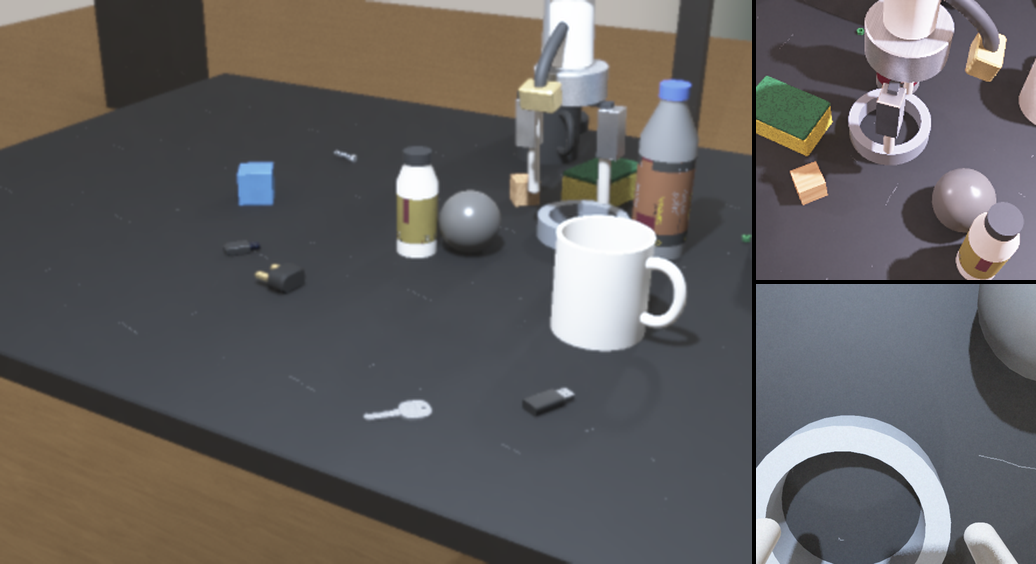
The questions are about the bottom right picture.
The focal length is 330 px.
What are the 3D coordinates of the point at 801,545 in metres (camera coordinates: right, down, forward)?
(-0.053, 0.068, 0.180)

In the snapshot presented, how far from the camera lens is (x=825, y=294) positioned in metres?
0.152

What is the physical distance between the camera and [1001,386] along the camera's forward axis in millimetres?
163

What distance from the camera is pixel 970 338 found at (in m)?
0.158

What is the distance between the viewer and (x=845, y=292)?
152 mm

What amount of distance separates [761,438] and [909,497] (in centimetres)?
8.4

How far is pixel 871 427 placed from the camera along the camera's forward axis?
146 millimetres

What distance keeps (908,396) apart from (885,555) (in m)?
0.090

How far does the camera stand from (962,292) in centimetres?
15.4

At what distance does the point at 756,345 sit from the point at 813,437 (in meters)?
0.057

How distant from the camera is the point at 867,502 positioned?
6.91 inches

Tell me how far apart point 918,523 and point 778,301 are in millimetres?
133

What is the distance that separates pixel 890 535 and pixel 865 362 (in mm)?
95

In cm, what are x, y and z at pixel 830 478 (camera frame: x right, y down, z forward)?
(-3.5, 2.9, 17.2)

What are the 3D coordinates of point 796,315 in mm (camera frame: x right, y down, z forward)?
(-48, -52, 154)

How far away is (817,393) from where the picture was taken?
162 mm

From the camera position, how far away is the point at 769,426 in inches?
6.52
